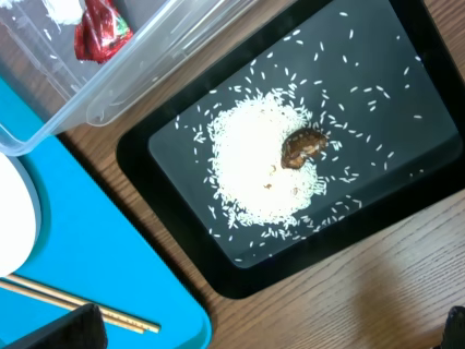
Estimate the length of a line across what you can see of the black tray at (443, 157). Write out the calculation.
Real size ≈ 19.9 cm
Opposite edges: (249, 38), (352, 243)
Size in pixels = √((352 − 249)² + (243 − 38)²) = 229 px
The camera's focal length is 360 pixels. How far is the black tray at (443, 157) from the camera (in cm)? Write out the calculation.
Depth = focal length × real size / size in pixels = 360 × 19.9 / 229 = 31.3 cm
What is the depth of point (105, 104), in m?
0.30
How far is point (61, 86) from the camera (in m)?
0.33
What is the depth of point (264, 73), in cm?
30.4
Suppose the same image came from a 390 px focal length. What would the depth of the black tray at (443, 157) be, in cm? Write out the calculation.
Depth = focal length × real size / size in pixels = 390 × 19.9 / 229 = 33.9 cm
